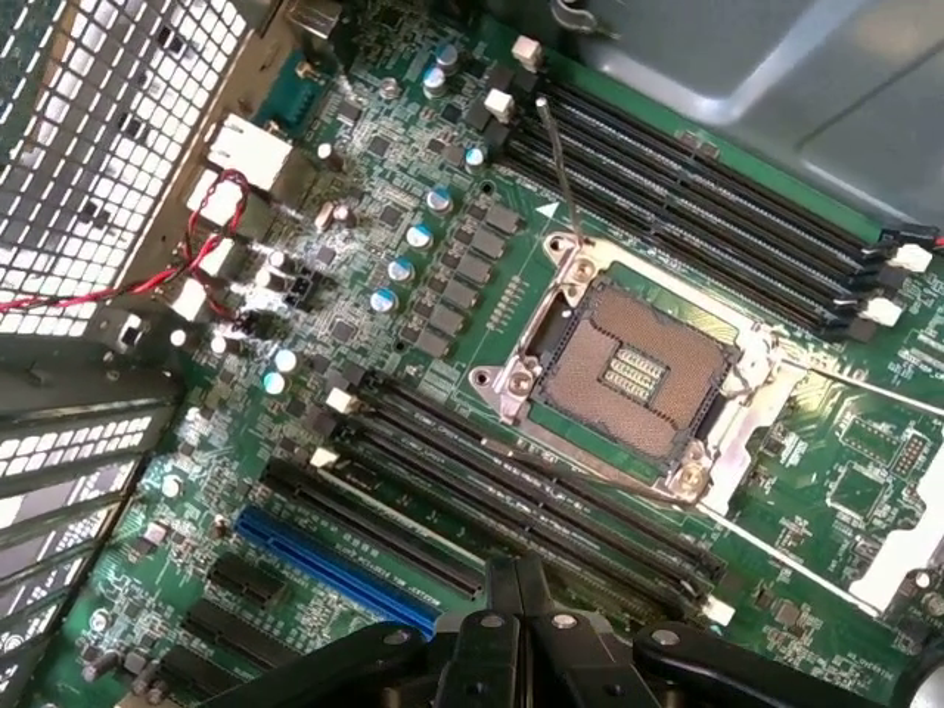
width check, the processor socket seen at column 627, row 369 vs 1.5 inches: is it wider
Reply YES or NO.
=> YES
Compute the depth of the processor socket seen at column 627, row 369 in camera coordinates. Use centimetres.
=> 21 centimetres
